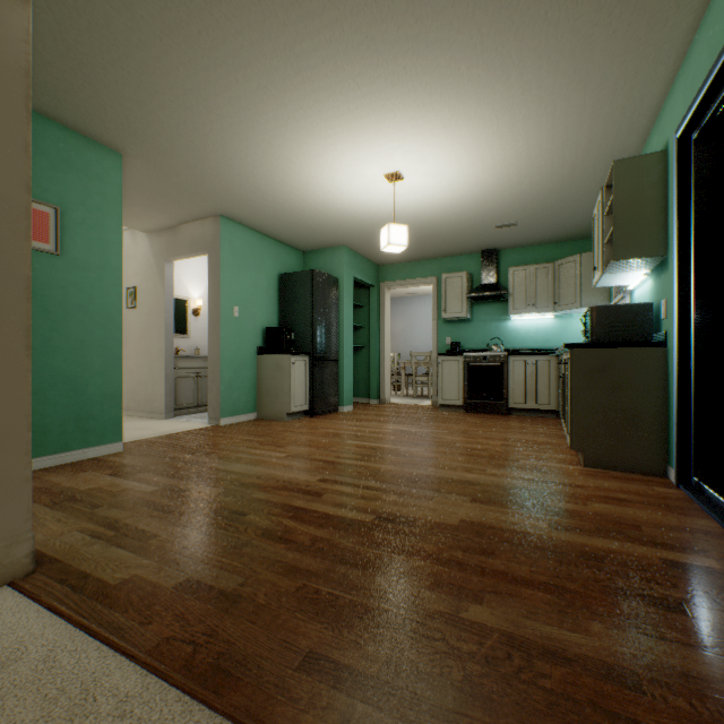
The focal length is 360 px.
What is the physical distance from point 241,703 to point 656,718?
89 centimetres

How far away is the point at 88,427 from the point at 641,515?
3672mm

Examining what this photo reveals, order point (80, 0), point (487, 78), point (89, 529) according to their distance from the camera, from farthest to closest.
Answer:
point (487, 78) > point (80, 0) > point (89, 529)

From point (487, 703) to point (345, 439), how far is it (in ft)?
9.03

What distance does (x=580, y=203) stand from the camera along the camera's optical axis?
157 inches

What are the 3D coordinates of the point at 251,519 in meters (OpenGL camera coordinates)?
(-0.53, -0.75, -1.73)

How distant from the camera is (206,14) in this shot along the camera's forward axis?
1.82m

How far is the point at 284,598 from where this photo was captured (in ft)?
3.77

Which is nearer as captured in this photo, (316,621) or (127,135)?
(316,621)

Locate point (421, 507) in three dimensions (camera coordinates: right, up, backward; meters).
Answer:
(0.31, -0.75, -1.88)

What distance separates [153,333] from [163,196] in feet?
6.09

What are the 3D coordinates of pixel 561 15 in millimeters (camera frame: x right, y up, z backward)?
(1008, 1750, -1827)

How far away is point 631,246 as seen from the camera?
2471 millimetres

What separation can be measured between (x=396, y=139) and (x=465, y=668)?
125 inches

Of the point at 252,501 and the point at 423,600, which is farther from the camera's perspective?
the point at 252,501

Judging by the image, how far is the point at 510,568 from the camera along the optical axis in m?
1.32

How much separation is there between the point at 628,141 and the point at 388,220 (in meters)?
2.39

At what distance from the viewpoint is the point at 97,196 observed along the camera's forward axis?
2885mm

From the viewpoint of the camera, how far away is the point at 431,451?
3031 mm

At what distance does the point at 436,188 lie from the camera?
365cm

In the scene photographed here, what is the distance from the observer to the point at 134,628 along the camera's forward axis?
1.02 metres

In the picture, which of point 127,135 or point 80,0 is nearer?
point 80,0

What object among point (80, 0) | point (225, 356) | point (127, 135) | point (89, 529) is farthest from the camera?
point (225, 356)
